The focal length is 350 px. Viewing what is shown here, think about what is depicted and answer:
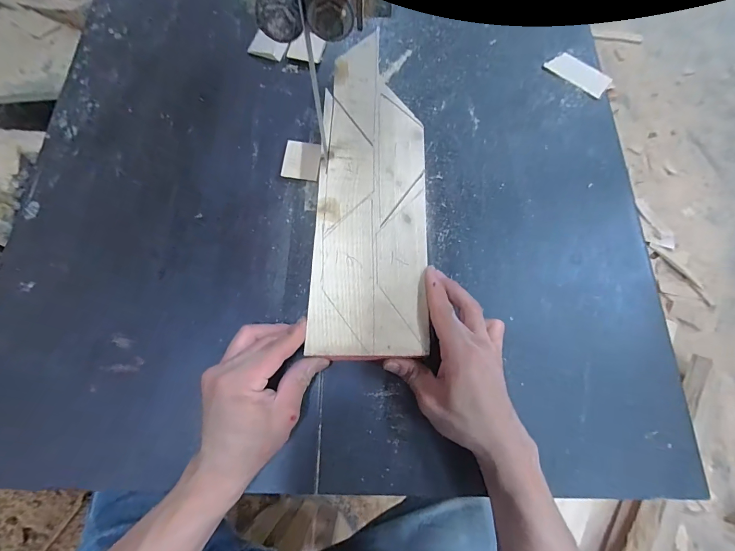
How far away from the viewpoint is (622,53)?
1.404 meters

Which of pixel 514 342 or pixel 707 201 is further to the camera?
pixel 707 201

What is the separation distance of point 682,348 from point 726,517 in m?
0.440

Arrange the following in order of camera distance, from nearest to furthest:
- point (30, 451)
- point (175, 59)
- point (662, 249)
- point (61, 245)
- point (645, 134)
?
point (30, 451)
point (61, 245)
point (175, 59)
point (662, 249)
point (645, 134)

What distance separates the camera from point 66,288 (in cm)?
36.5

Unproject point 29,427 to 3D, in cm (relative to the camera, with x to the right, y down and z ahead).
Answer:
(-31.2, 14.1, 32.6)

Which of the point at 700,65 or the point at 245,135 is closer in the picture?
the point at 245,135

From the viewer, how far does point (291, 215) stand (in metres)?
0.395

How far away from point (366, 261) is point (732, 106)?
6.046 feet

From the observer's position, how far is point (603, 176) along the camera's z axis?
1.351ft

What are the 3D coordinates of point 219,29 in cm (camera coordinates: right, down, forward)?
(-20.1, -33.3, 47.7)

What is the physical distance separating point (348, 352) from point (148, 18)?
1.781ft

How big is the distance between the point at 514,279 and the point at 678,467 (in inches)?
8.68

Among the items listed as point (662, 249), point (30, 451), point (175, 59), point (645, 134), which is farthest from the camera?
point (645, 134)

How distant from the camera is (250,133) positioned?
1.411 feet

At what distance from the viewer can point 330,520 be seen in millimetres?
884

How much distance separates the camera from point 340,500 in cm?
94.9

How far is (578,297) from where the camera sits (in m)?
0.368

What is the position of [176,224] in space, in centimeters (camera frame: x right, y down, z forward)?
(-20.9, -5.6, 38.7)

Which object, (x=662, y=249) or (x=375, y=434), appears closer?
(x=375, y=434)

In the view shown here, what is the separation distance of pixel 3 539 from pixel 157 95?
111.0cm

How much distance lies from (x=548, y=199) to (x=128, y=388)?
48.2 cm

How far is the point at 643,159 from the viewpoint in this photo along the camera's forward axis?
1282 mm
